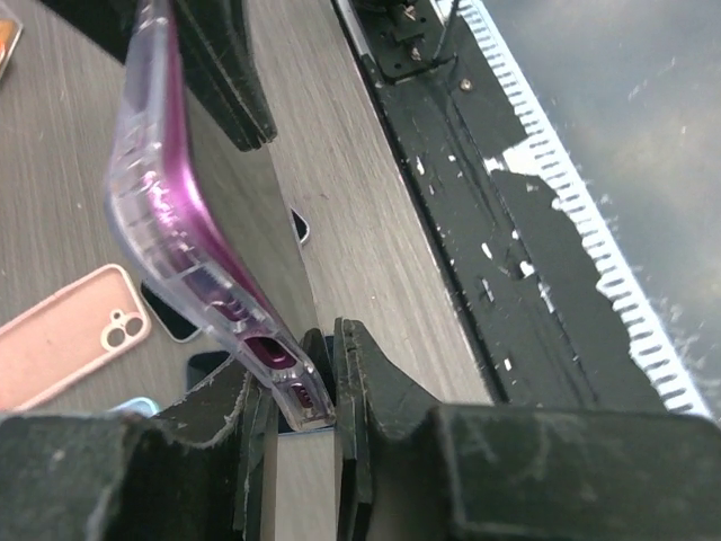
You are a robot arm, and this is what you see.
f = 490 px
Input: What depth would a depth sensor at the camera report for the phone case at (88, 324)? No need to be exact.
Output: 42cm
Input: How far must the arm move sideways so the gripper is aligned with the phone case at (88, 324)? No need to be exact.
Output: left: 19cm
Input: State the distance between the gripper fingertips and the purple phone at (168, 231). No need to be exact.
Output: 8cm
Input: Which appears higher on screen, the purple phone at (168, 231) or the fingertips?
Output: the purple phone at (168, 231)
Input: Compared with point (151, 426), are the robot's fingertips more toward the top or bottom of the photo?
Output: top
